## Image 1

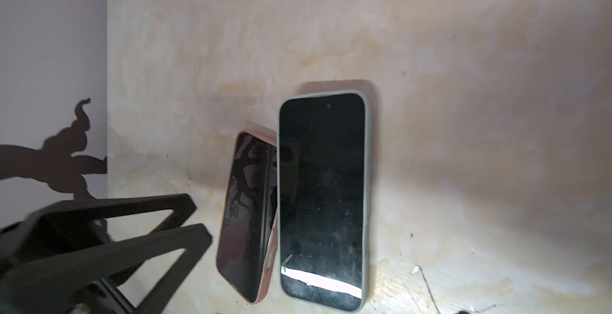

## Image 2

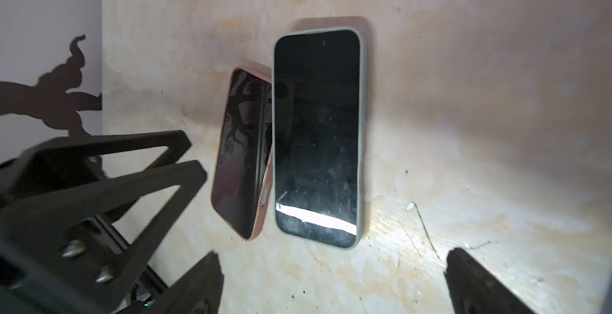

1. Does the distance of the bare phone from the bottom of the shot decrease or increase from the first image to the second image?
Increase
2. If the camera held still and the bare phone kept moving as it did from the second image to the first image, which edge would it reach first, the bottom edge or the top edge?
The bottom edge
